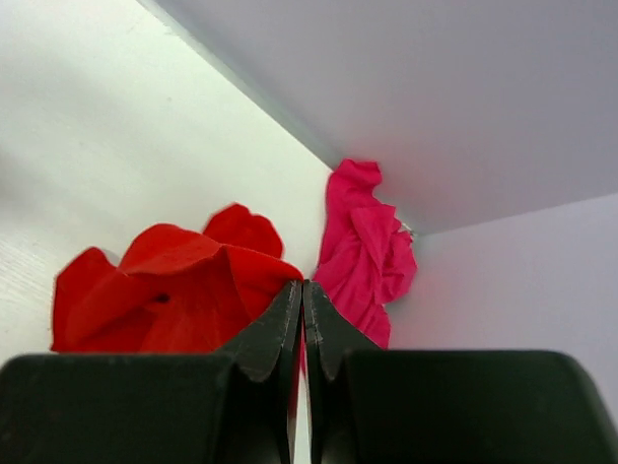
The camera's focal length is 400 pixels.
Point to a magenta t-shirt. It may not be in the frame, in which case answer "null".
<361, 250>
